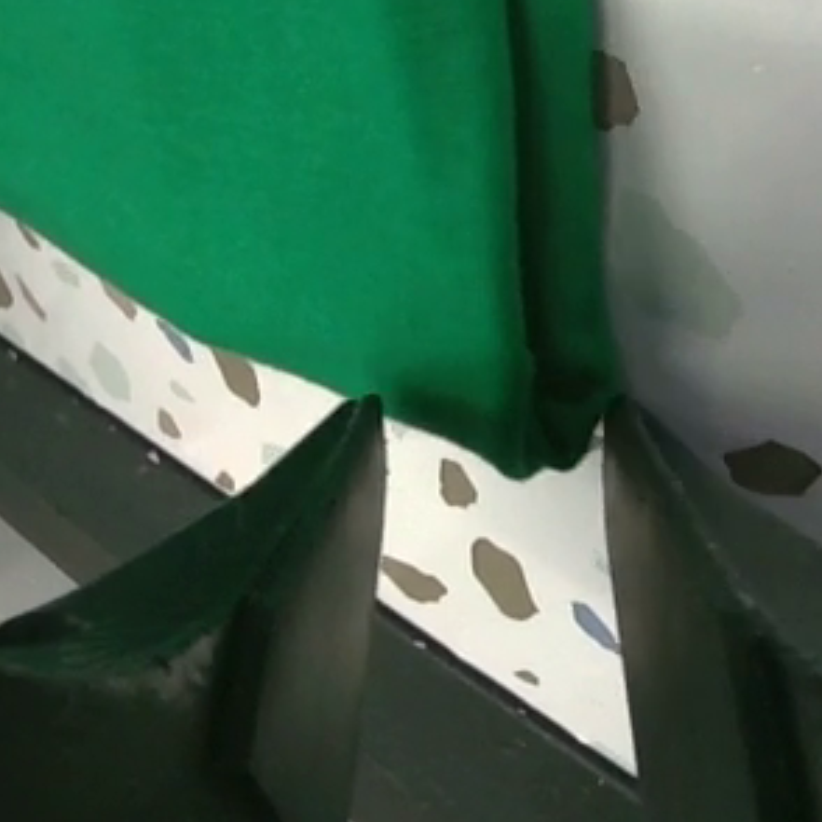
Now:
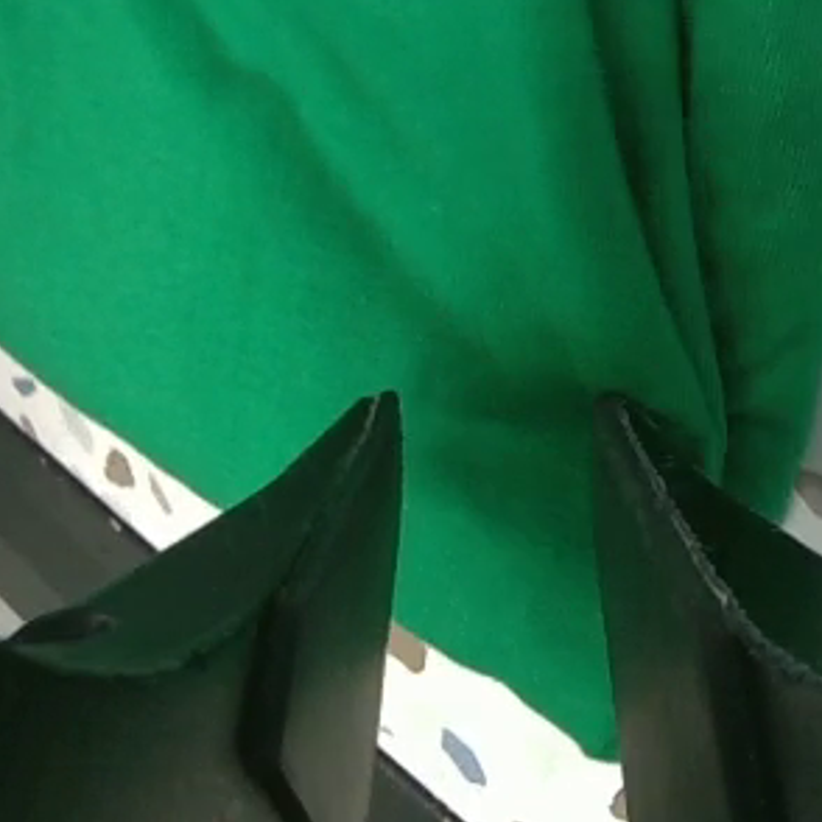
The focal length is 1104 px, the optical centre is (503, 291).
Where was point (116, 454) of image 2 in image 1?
out of view
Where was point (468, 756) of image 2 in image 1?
hidden
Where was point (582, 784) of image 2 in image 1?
[413, 474]
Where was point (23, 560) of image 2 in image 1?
out of view
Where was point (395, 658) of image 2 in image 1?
[238, 395]
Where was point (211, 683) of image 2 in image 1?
on the gripper
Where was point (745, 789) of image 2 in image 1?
on the gripper
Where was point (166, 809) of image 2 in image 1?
on the gripper
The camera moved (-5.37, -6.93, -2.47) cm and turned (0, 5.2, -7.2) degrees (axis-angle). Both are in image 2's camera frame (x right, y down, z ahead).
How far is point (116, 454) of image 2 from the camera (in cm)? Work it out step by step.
Match in image 1: out of view, so can't triangulate
Depth by eye: about 30.4 cm
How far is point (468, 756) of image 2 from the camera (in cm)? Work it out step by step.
Match in image 1: hidden, so can't triangulate
Depth by eye: about 24.6 cm
